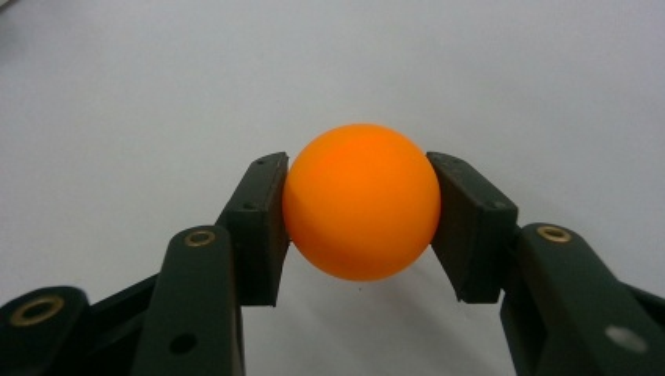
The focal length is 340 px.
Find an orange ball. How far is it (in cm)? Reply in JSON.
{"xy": [361, 199], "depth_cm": 7.8}
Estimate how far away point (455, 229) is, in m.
0.083
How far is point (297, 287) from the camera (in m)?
0.141
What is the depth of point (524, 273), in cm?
6.7
